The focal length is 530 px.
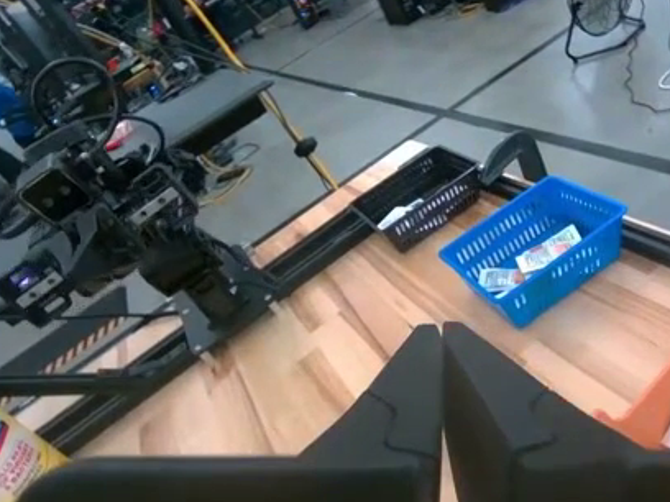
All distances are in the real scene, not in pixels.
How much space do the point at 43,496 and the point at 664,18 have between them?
3445mm

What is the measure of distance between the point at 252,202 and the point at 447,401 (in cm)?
336.5

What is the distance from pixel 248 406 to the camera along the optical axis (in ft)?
1.955

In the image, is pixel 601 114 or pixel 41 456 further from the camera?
pixel 601 114

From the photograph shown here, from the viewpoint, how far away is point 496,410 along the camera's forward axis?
66 millimetres

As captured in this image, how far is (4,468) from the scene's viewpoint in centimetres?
57.0

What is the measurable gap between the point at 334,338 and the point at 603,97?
2344mm

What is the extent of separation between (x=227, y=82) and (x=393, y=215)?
31.24 inches

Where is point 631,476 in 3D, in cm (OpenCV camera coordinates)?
(2.1, 1.6, 3.5)

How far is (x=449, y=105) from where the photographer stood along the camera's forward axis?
3155 millimetres

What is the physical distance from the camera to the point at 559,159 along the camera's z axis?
2.183 meters

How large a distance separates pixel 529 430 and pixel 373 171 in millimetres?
858

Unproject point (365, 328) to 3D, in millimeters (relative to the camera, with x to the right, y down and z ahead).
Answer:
(36, 88, 597)

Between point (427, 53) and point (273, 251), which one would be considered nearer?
point (273, 251)

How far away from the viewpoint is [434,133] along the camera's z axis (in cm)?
296.8

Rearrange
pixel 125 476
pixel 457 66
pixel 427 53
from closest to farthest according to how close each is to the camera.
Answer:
pixel 125 476
pixel 457 66
pixel 427 53

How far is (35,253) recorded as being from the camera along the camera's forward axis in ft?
1.597

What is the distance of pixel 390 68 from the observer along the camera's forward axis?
428.3cm

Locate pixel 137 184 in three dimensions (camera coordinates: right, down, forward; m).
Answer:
(-0.175, -0.059, 0.494)

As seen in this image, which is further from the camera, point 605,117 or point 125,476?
point 605,117

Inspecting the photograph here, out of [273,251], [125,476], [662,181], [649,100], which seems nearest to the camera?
[125,476]

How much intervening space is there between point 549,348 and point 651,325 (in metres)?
0.086

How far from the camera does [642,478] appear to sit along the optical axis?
3.4 centimetres
